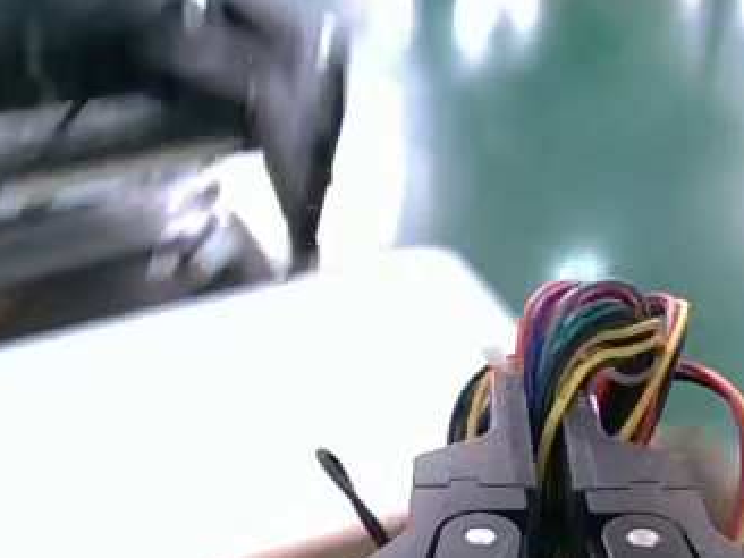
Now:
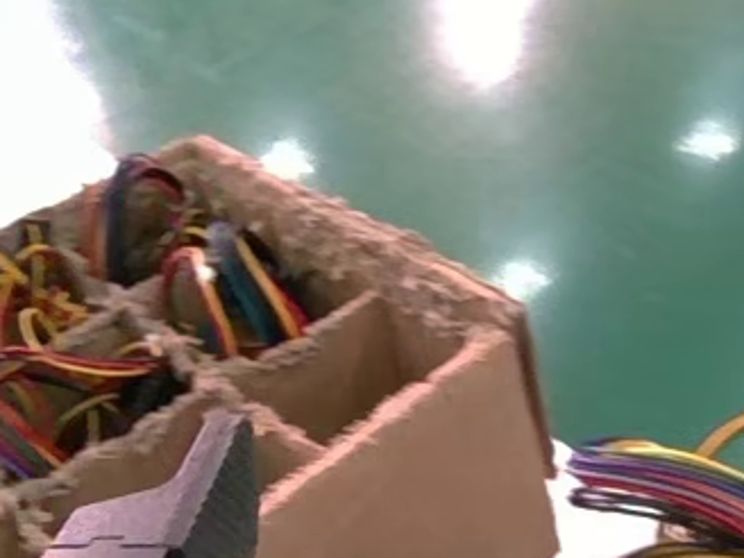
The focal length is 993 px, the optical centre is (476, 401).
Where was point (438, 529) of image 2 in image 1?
out of view
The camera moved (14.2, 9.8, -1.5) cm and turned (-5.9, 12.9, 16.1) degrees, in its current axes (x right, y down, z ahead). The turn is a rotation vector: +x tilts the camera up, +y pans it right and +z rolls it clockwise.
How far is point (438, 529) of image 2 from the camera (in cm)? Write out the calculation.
Match in image 1: out of view, so can't triangulate
Estimated depth ≈ 40.5 cm
